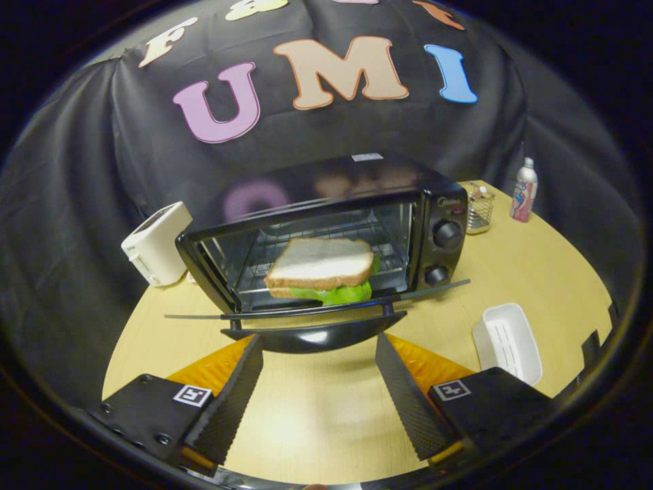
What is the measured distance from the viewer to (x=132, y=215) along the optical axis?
25.68 inches

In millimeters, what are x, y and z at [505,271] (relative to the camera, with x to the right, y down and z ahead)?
(341, 52, 322)

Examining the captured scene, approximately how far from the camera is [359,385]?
21.7cm

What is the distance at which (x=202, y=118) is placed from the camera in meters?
0.536

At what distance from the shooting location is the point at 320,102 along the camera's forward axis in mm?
541

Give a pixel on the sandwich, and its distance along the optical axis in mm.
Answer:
[320, 271], 256 mm

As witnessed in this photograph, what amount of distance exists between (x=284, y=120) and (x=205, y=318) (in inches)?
25.36

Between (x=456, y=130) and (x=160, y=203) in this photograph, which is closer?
(x=456, y=130)

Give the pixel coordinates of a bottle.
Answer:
(524, 192)

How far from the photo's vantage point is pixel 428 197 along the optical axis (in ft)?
0.684

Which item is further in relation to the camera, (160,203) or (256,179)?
(160,203)

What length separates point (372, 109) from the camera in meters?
0.563

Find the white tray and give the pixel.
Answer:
[508,341]

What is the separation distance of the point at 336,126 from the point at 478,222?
0.508 meters

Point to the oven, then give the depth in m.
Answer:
(328, 231), 0.429 m

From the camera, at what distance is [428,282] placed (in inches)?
10.96

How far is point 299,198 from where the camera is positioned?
238 mm

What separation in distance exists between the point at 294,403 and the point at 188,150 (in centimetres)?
84.5

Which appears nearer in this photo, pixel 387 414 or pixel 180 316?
pixel 387 414

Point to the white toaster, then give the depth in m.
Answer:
(158, 243), 0.425 m

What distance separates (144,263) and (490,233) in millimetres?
844

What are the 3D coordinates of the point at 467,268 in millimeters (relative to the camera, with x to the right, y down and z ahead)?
(261, 47, 352)

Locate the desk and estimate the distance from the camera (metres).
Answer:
[316, 408], 0.195 metres
